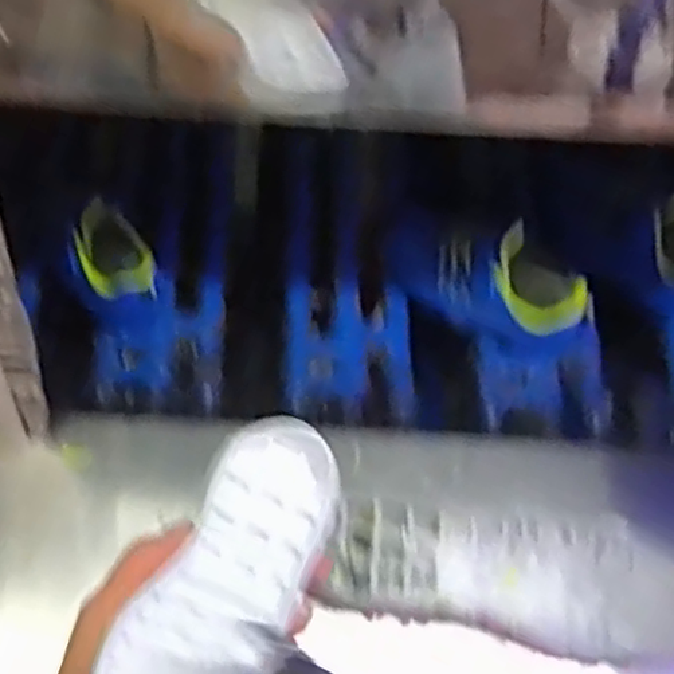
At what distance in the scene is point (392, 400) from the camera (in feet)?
2.078

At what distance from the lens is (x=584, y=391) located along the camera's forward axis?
2.176 ft

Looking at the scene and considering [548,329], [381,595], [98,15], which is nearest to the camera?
[98,15]

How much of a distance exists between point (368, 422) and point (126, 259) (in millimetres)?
205

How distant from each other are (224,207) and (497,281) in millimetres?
218

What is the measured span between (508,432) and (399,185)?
22.2cm

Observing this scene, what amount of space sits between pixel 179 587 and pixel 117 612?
29 mm

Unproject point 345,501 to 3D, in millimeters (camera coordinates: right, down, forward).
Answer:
(5, 103, 540)

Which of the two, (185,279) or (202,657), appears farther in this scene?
(185,279)

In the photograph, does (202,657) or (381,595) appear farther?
(381,595)

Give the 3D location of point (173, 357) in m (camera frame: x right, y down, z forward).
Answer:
(-0.120, 0.016, 0.636)

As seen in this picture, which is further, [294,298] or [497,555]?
[294,298]

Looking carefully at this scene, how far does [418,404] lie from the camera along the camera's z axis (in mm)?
633

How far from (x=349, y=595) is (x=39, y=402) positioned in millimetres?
221

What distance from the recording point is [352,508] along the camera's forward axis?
1.767 feet

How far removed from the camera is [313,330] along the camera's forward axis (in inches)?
26.23

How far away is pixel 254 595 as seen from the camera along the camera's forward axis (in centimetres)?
37.3

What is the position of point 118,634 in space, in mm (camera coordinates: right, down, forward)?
(-92, 126, 351)

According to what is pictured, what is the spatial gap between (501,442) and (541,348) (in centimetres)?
7.6

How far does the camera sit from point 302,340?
2.168ft

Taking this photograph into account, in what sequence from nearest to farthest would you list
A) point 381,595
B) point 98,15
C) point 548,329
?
1. point 98,15
2. point 381,595
3. point 548,329

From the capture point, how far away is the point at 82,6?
330 mm

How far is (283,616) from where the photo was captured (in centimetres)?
36.9
